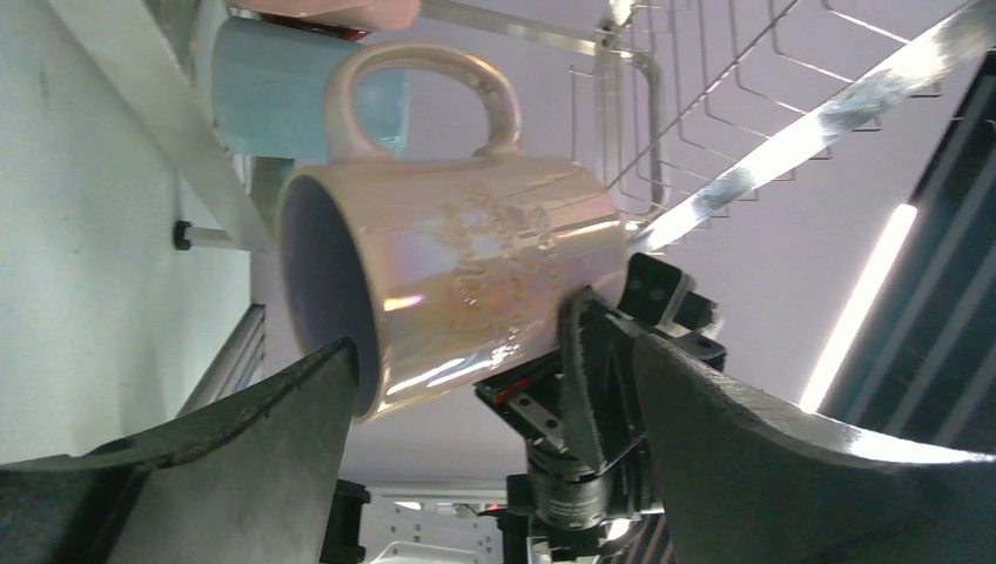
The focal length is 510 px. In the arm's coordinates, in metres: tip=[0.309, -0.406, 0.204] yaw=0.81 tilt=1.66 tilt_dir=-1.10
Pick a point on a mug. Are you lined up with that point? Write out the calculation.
Mug: pixel (441, 252)
Where the gripper would land, going straight down: (389, 338)
Gap right in the picture ≈ 0.004 m
Gap up in the picture ≈ -0.026 m (as if seen from straight overhead; perspective puts the point's pixel above the landing spot)
Picture right, in the arm's axes = (cos(yaw), sin(yaw)) = (cos(0.81), sin(0.81)) = (0.689, 0.724)
Picture up, in the arm's axes = (-sin(yaw), cos(yaw)) = (-0.724, 0.689)
Move = gap right · picture right + gap up · picture up = 0.004 · (0.689, 0.724) + (-0.026) · (-0.724, 0.689) = (0.022, -0.015) m
New position = tip + move = (0.309, -0.406) + (0.022, -0.015) = (0.331, -0.421) m
Distance to move = √(0.022² + (-0.015)²) = 0.027 m
Lined up (within 0.02 m)? 0.027 ≥ 0.02, so no
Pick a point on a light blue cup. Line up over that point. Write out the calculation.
Light blue cup: pixel (275, 61)
Where the gripper would land, going straight down: (389, 338)
Gap right in the picture ≈ -0.117 m
Gap up in the picture ≈ -0.190 m (as if seen from straight overhead; perspective puts the point's pixel above the landing spot)
Picture right, in the arm's axes = (cos(yaw), sin(yaw)) = (cos(0.81), sin(0.81)) = (0.689, 0.724)
Picture up, in the arm's axes = (-sin(yaw), cos(yaw)) = (-0.724, 0.689)
Move = gap right · picture right + gap up · picture up = -0.117 · (0.689, 0.724) + (-0.190) · (-0.724, 0.689) = (0.057, -0.216) m
New position = tip + move = (0.309, -0.406) + (0.057, -0.216) = (0.366, -0.622) m
Distance to move = √(0.057² + (-0.216)²) = 0.223 m
Lined up already (within 0.02 m)? 0.223 ≥ 0.02, so no
